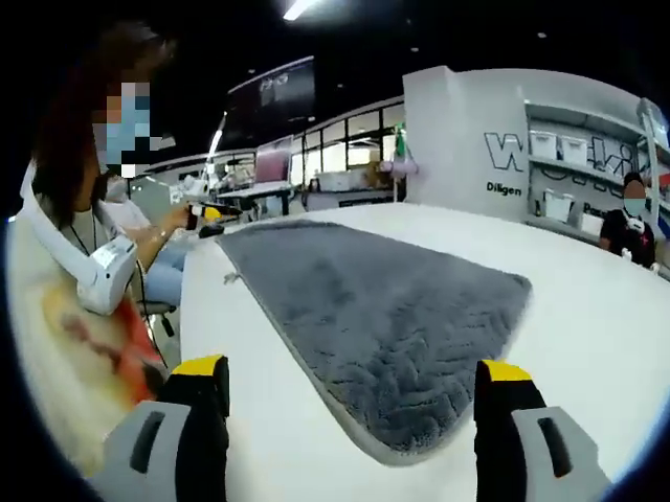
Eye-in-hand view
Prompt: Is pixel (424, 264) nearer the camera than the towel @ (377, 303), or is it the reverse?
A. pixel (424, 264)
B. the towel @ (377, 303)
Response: B

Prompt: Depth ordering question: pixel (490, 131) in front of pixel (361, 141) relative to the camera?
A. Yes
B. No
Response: A

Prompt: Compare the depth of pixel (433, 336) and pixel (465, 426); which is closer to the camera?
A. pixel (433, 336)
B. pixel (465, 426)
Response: B

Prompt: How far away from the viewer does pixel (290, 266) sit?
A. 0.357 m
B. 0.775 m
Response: A

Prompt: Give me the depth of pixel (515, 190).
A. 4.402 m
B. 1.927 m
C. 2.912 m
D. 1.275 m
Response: B

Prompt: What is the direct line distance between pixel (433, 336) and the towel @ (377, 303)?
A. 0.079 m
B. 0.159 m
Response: A

